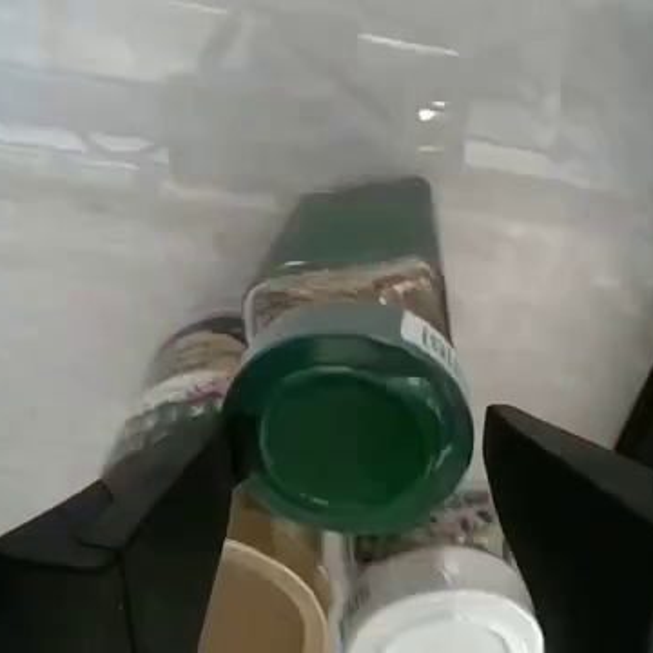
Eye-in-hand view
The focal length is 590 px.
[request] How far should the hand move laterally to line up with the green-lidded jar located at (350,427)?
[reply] Taken left-right from the claw, the green-lidded jar located at (350,427) is located 4 mm left.
